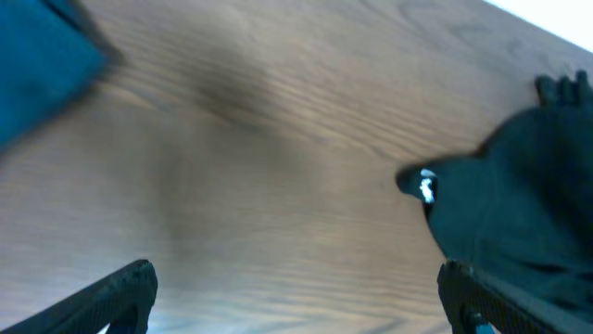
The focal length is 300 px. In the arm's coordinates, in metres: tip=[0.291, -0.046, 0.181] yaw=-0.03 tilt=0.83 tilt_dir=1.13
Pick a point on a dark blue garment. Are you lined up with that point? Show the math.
Dark blue garment: pixel (52, 61)
Spot straight below the gripper: (210, 261)
Offset right in the image ≈ -0.122 m
Offset up in the image ≈ 0.126 m
Image right, in the arm's axes = (cos(yaw), sin(yaw)) = (cos(-0.03), sin(-0.03)) = (1.000, -0.030)
Image up, in the arm's axes = (-sin(yaw), cos(yaw)) = (0.030, 1.000)
Move = offset right × image right + offset up × image up = -0.122 × (1.000, -0.030) + 0.126 × (0.030, 1.000) = (-0.118, 0.130) m
New position = tip + move = (0.291, -0.046) + (-0.118, 0.130) = (0.173, 0.084) m
Length of the move = √((-0.118)² + 0.130²) = 0.176 m
Lined up (within 0.02 m)? 0.176 ≥ 0.02, so no
